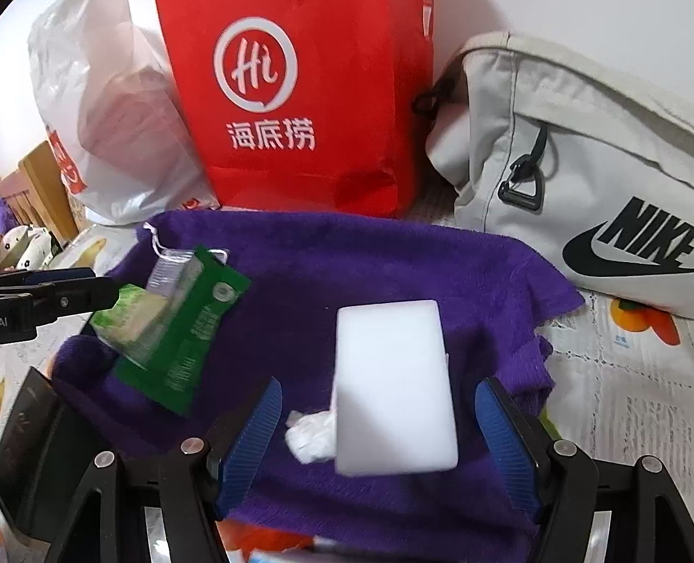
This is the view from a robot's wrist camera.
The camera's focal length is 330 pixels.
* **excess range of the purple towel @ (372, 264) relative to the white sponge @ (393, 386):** 12.1 cm
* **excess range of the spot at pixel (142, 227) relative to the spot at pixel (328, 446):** 14.3 cm
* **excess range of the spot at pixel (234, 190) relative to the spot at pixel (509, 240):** 12.3 cm
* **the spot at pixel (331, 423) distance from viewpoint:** 15.8 cm
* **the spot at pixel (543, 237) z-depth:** 20.5 cm
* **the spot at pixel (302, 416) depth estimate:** 18.1 cm
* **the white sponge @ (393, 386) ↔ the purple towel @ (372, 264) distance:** 13.4 cm
